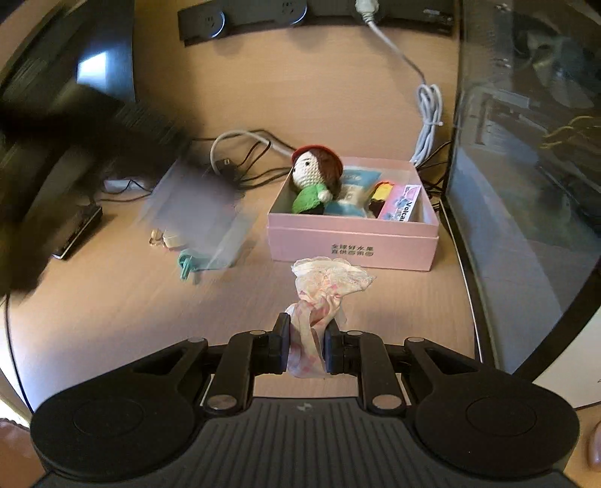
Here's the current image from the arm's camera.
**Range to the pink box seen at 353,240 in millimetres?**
Depth: 314 millimeters.

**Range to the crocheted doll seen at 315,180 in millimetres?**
Depth: 373 millimeters.

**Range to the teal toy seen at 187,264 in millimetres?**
Depth: 333 millimeters.

